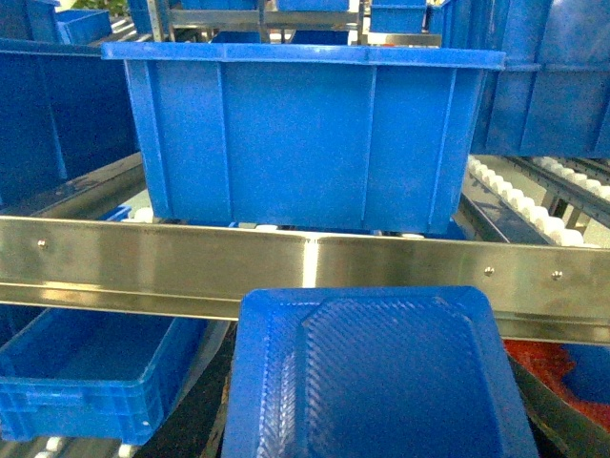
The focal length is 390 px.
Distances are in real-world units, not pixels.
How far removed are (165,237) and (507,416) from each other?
0.310 m

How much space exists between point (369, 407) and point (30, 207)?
0.442 m

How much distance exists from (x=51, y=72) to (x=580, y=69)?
2.594 ft

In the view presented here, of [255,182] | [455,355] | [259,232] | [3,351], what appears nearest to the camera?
[455,355]

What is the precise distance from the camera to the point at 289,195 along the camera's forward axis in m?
0.376

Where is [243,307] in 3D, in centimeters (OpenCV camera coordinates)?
(-1.3, 1.3, 7.1)

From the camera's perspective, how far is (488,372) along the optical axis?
0.214ft

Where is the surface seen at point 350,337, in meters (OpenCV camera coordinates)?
(0.006, 0.017, 0.067)

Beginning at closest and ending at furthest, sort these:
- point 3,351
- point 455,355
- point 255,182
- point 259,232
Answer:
point 455,355 → point 259,232 → point 255,182 → point 3,351

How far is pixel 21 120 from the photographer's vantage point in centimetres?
39.0

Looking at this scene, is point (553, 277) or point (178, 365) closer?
point (553, 277)

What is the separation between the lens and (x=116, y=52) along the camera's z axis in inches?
12.79

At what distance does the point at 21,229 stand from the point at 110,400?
470 mm

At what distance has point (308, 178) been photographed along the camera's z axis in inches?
14.41

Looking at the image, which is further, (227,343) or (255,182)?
(255,182)

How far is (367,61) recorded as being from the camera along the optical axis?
0.306m

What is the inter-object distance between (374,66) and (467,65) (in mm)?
73

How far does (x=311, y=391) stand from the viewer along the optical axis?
6.3 centimetres

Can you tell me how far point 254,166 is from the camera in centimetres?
36.5

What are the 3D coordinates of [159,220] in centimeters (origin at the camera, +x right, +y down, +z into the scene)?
(-16.3, -1.9, 40.4)

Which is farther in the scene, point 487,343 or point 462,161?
point 462,161

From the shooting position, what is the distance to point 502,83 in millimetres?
688
